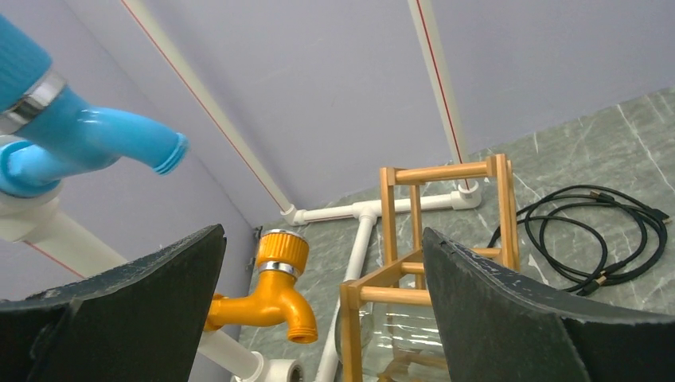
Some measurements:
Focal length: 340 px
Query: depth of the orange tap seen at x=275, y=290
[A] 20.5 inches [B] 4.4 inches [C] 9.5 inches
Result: C
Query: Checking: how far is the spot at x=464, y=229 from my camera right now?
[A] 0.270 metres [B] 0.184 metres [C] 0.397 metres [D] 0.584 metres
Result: D
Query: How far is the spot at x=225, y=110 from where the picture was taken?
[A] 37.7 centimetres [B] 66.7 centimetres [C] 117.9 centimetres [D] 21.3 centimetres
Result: B
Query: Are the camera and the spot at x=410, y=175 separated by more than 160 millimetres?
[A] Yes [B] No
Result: A
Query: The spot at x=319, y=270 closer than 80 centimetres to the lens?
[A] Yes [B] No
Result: A
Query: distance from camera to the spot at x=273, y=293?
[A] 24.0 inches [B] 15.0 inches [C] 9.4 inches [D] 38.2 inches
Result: C
